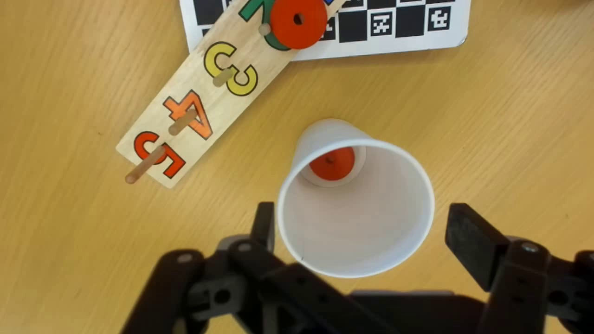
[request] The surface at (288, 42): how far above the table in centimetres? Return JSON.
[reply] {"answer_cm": 3.3}
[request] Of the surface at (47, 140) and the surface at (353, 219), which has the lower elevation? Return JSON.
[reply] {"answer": "surface at (47, 140)"}
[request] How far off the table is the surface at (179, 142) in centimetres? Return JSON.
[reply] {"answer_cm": 1.6}
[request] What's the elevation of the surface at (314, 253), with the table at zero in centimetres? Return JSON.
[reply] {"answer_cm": 9.2}
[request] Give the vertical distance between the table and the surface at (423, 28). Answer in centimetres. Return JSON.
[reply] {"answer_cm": 1.9}
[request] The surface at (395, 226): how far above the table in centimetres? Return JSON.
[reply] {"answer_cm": 9.2}
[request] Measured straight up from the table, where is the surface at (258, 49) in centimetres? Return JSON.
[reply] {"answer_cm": 2.3}
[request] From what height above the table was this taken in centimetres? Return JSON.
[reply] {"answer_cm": 27.3}
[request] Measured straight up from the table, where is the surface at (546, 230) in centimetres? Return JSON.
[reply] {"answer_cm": 0.0}
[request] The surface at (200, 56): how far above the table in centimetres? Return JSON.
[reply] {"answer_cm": 2.1}
